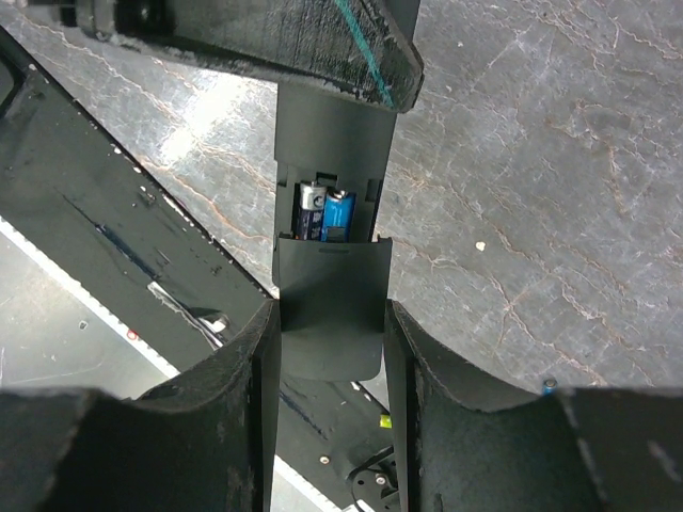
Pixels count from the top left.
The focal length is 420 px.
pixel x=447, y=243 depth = 307 mm
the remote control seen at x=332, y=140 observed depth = 130 mm
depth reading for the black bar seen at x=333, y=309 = 141 mm
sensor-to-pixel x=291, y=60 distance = 113 mm
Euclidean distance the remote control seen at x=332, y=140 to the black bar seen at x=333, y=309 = 55 mm
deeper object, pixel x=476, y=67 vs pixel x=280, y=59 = pixel x=476, y=67
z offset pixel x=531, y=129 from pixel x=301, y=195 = 130 mm
